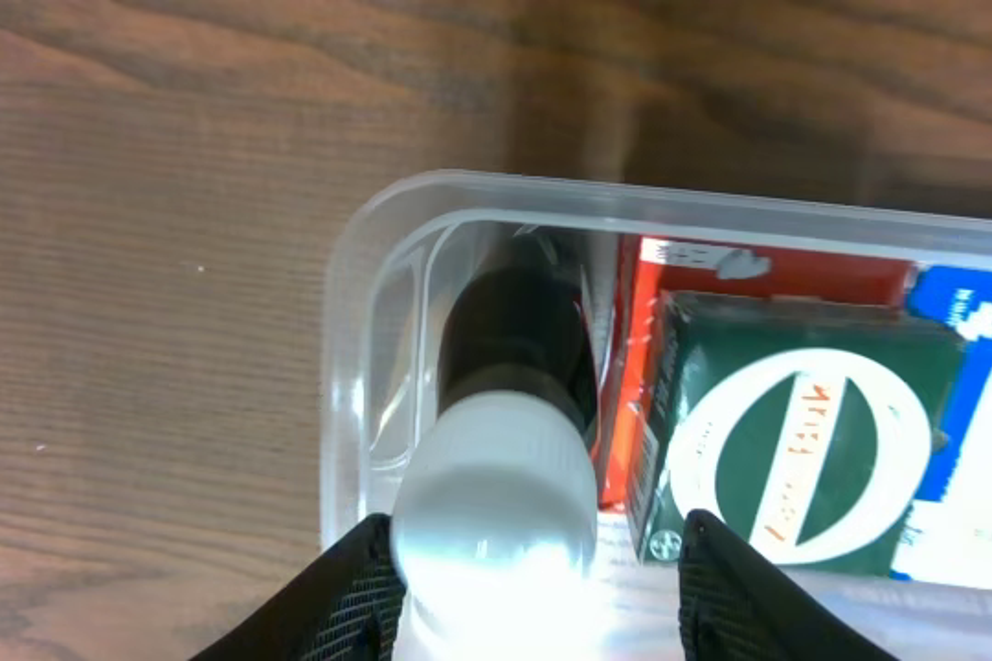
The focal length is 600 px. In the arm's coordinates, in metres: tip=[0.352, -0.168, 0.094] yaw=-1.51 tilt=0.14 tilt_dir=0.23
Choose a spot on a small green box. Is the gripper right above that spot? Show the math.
Small green box: at (801, 392)
Going straight down, the gripper lands at: (519, 542)
Offset right in the picture ≈ 0.060 m
Offset up in the picture ≈ 0.010 m
Picture right, in the arm's axes = (cos(yaw), sin(yaw)) = (cos(-1.51), sin(-1.51)) = (0.061, -0.998)
Picture up, in the arm's axes = (-sin(yaw), cos(yaw)) = (0.998, 0.061)
Move = offset right * picture right + offset up * picture up = 0.060 * (0.061, -0.998) + 0.010 * (0.998, 0.061) = (0.014, -0.059) m
Target = tip + move = (0.352, -0.168) + (0.014, -0.059) = (0.366, -0.227) m
Distance to move = sqrt(0.014^2 + (-0.059)^2) = 0.061 m
Lined up (within 0.02 m)? 0.061 >= 0.02, so no
